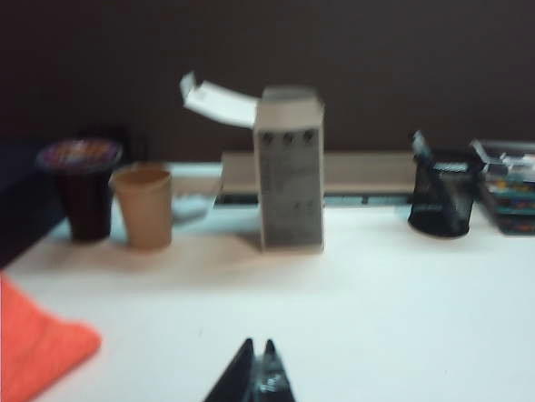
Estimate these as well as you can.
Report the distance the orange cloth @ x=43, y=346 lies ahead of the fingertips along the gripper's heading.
18.0 cm
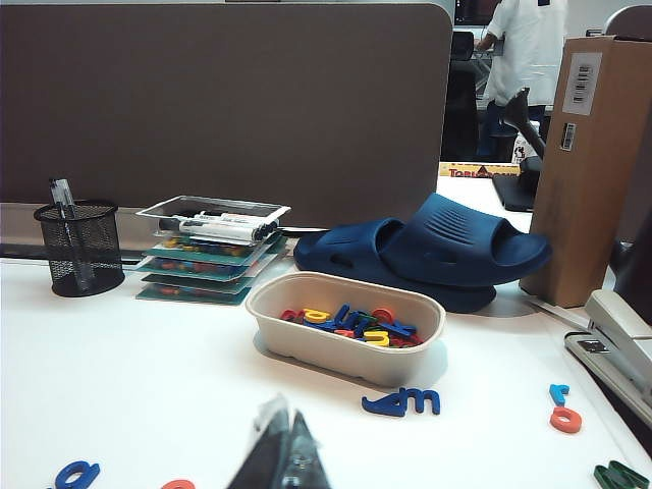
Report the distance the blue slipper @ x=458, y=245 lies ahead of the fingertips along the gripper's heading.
37.8 cm
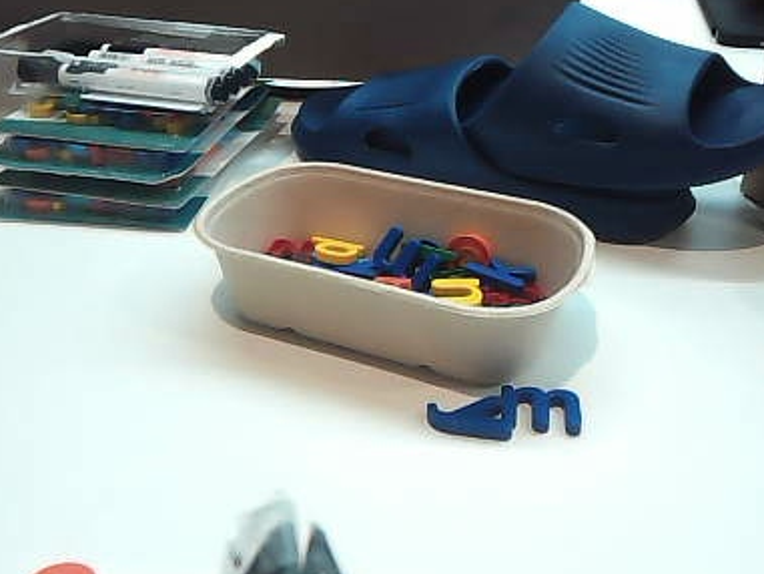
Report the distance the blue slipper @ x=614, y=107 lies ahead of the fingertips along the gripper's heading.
39.5 cm
